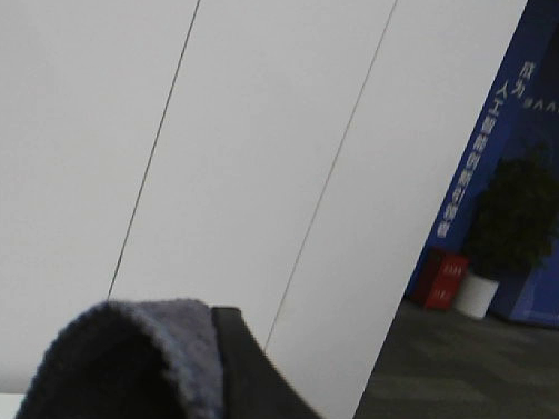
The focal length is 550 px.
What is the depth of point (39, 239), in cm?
94.7
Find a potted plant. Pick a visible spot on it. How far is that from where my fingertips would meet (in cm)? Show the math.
Where the fingertips would meet: pixel (203, 348), depth ≈ 12.1 cm
Potted plant: pixel (506, 222), depth ≈ 498.2 cm
Ahead = object depth - fingertip depth = 498.2 - 12.1 = 486.1 cm
Right of the fingertips ≈ 272.5 cm
Down from the fingertips ≈ 13.9 cm
Distance = √(ahead² + right² + down²) = √(486.1² + 272.5² + 13.9²) = 557.4 cm
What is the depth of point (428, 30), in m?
1.110
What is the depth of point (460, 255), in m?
5.148
